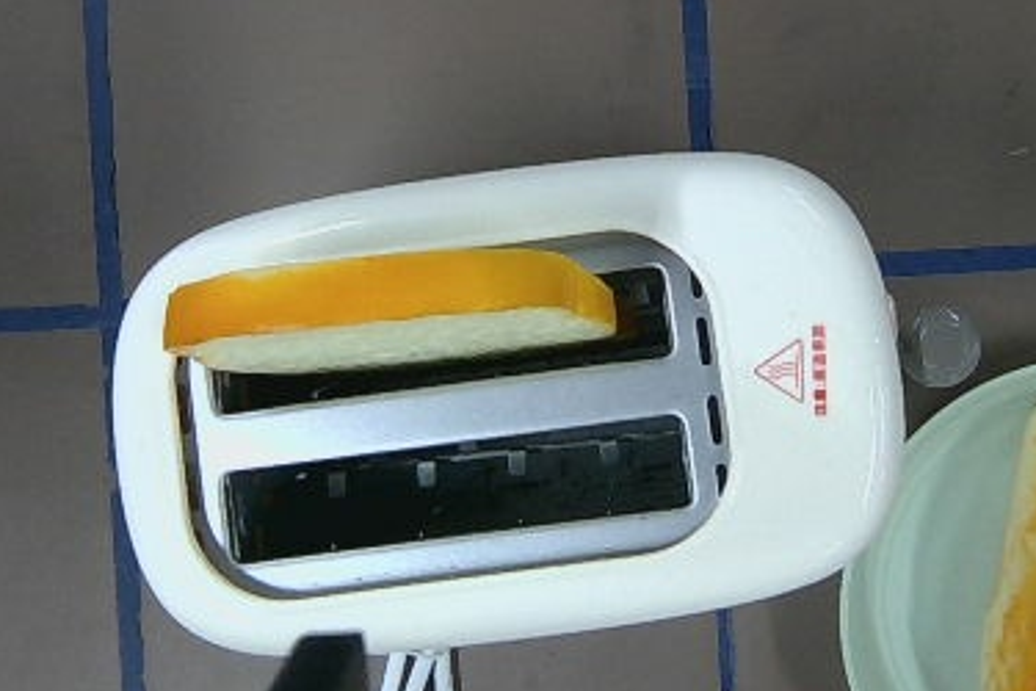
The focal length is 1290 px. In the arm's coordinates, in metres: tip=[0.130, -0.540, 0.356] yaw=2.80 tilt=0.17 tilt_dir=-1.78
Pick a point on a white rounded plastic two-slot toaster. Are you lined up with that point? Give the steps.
White rounded plastic two-slot toaster: at (694, 462)
Where the gripper would land: (718, 435)
Error right in the image ≈ -0.007 m
Error up in the image ≈ -0.008 m
Image right, in the arm's axes = (cos(yaw), sin(yaw)) = (cos(2.80), sin(2.80)) = (-0.942, 0.335)
Image up, in the arm's axes = (-sin(yaw), cos(yaw)) = (-0.335, -0.942)
Move = error right × image right + error up × image up = -0.007 × (-0.942, 0.335) + (-0.008) × (-0.335, -0.942) = (0.009, 0.005) m
New position = tip + move = (0.130, -0.540) + (0.009, 0.005) = (0.139, -0.535) m
Length of the move = √(0.009² + 0.005²) = 0.010 m
Lined up (within 0.02 m)? 0.010 < 0.02, so yes
